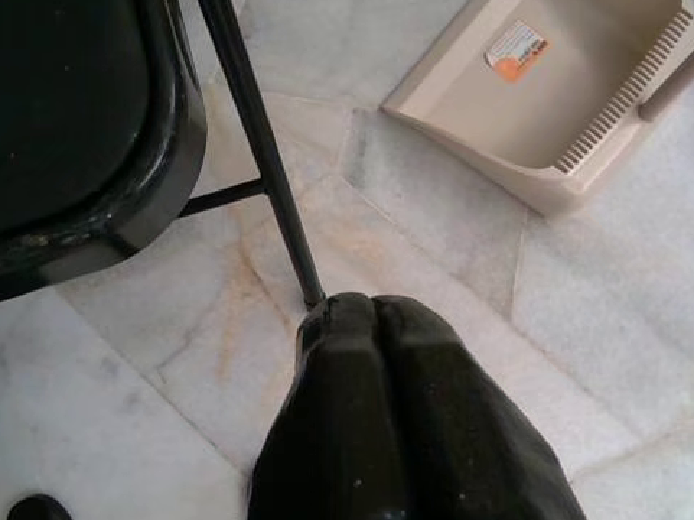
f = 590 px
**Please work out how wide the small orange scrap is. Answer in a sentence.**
The real-world width of the small orange scrap is close to 0.043 m.

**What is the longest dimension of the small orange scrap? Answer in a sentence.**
The real-world length of the small orange scrap comes to approximately 0.061 m.

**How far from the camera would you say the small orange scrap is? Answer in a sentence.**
The z-distance from the camera to the small orange scrap is 0.642 m.

